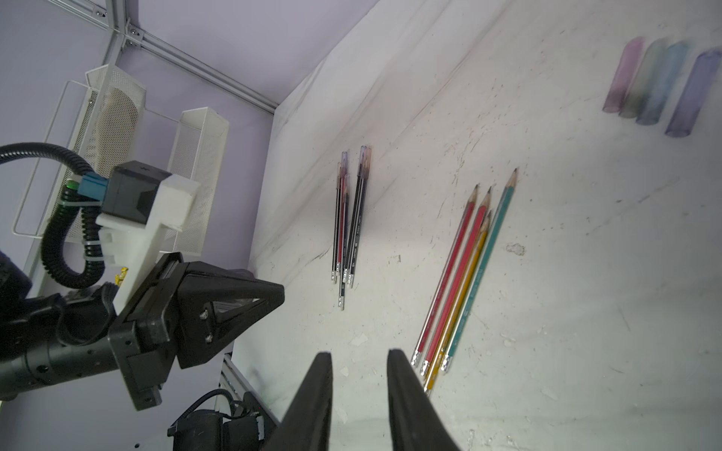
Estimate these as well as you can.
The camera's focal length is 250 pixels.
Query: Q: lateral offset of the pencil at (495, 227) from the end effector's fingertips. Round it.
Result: Right 12 centimeters.
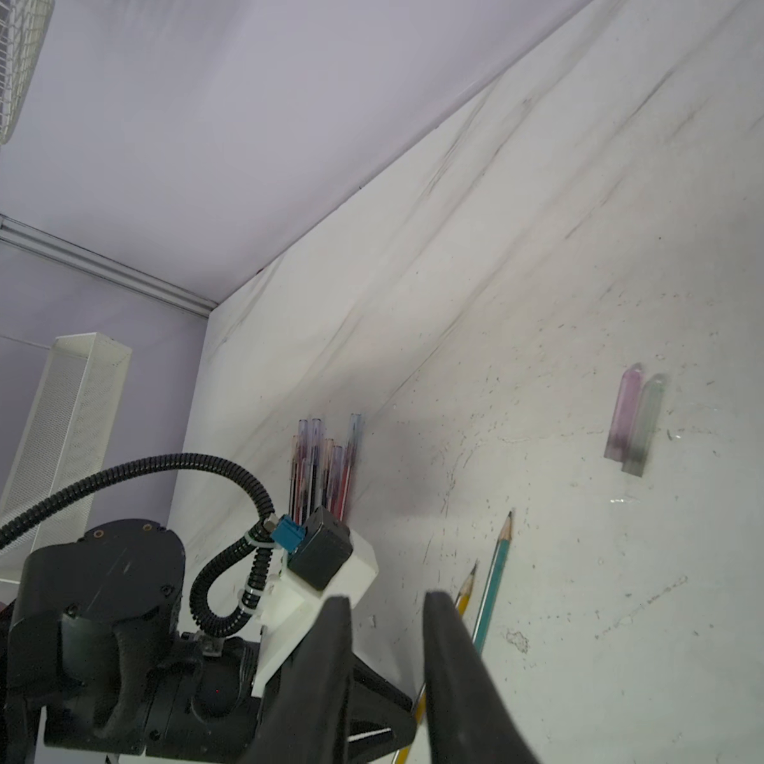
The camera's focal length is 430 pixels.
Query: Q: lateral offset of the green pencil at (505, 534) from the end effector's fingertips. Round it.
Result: Right 8 centimeters.
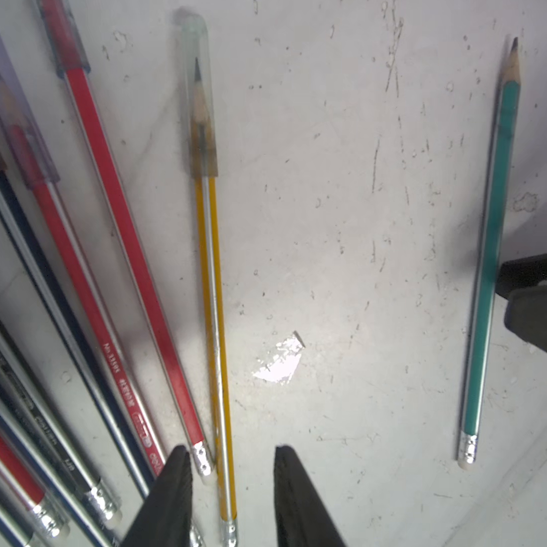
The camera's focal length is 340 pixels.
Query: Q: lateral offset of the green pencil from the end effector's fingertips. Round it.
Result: Right 12 centimeters.
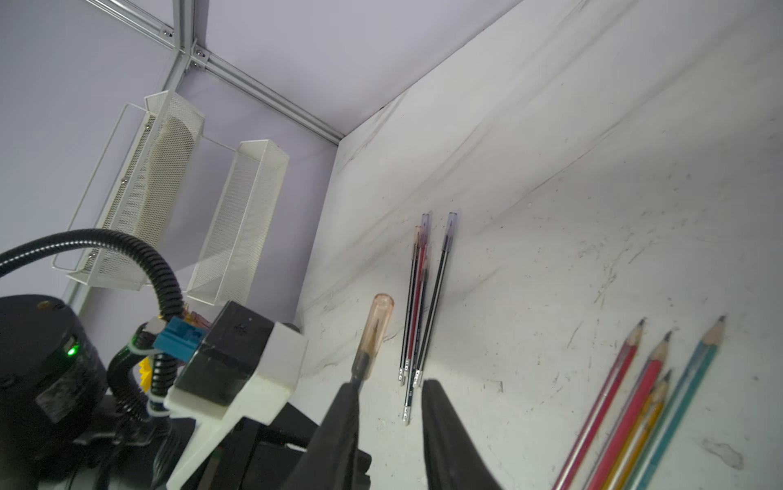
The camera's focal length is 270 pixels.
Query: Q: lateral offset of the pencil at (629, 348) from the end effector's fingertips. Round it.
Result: Right 16 centimeters.
